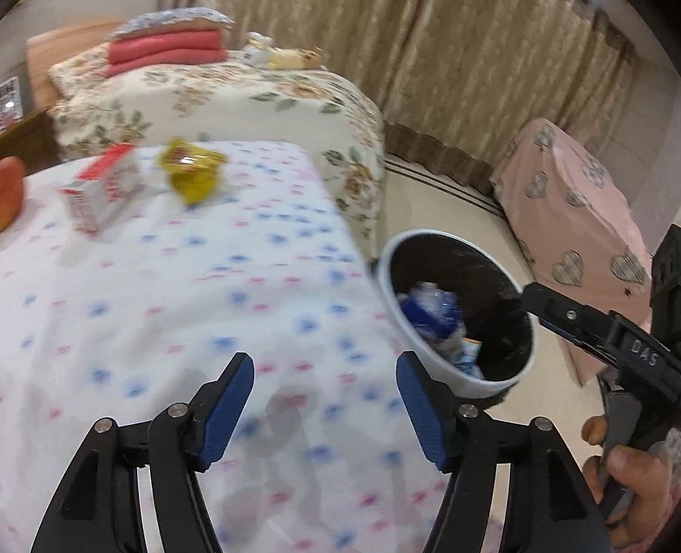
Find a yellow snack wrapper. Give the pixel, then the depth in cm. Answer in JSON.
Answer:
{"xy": [192, 175], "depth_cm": 21.2}

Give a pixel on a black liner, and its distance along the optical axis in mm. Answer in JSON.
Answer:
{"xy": [528, 324], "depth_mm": 269}

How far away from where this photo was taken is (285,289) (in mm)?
181

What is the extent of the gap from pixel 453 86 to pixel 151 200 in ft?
6.388

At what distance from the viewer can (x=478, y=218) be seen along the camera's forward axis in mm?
1572

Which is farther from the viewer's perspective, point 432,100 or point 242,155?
point 432,100

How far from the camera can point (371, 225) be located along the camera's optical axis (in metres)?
0.824

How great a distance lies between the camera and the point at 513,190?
1550mm

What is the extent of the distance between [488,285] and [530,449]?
0.317 meters

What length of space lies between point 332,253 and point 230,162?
17.9 centimetres

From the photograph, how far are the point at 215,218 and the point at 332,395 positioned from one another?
170 mm

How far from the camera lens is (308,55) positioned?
0.954 metres

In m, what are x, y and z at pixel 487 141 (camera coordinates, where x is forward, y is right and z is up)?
(1.632, 1.070, 0.974)

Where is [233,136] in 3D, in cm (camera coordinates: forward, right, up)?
(70.8, -31.1, 42.1)

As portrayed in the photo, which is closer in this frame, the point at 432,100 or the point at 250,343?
the point at 250,343

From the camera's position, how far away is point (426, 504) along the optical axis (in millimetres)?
109

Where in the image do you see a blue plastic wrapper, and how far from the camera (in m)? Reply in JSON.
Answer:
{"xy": [419, 316], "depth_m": 0.235}

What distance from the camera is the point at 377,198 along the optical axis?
2.827ft

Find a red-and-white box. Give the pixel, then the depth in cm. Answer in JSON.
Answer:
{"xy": [100, 195], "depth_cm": 16.5}

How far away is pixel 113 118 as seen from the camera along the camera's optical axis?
63.9cm
